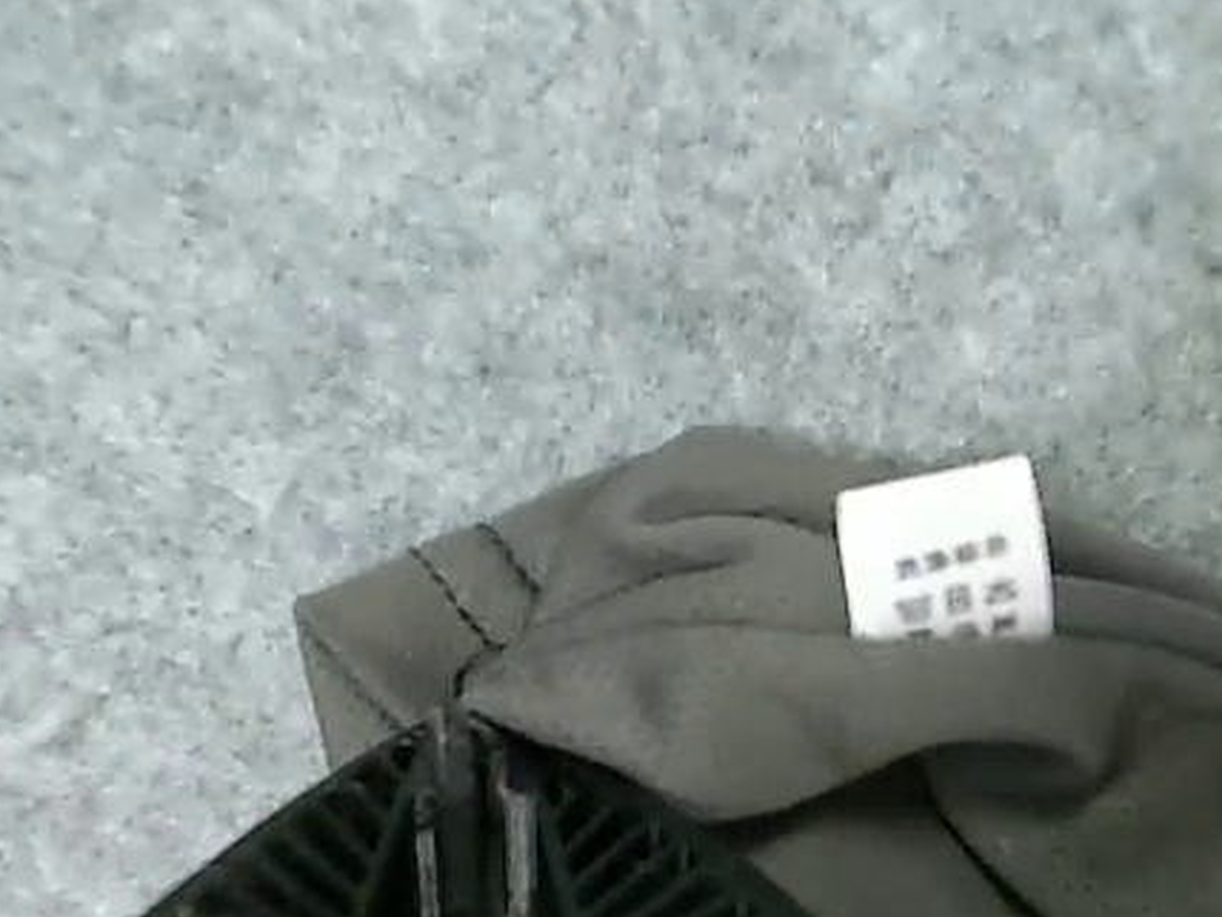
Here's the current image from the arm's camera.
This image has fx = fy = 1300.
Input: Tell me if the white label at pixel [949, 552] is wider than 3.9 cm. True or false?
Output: false
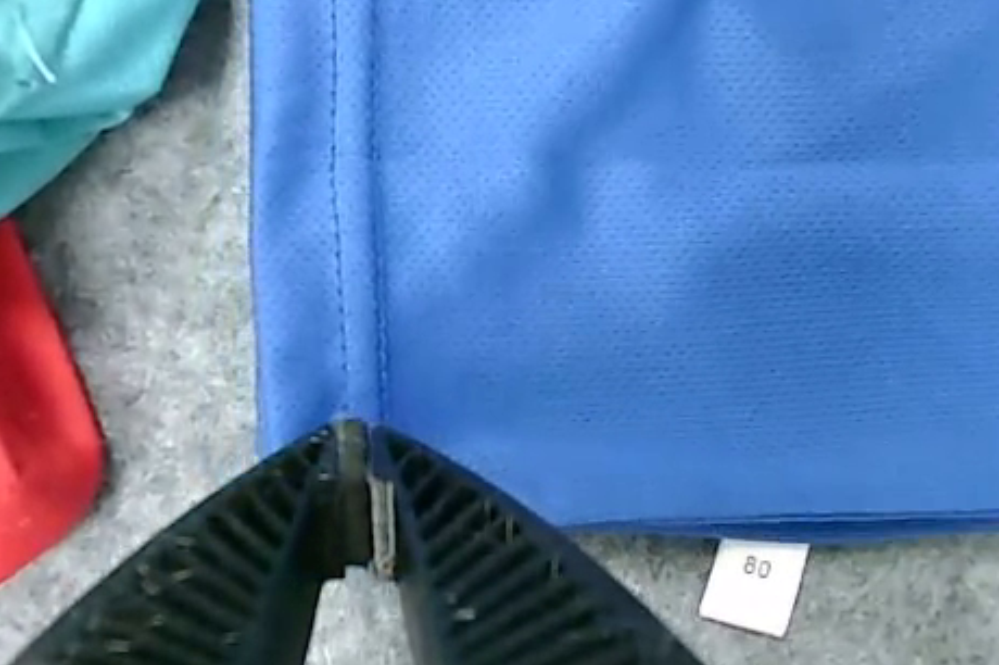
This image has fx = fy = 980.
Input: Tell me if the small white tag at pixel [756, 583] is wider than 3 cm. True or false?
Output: false
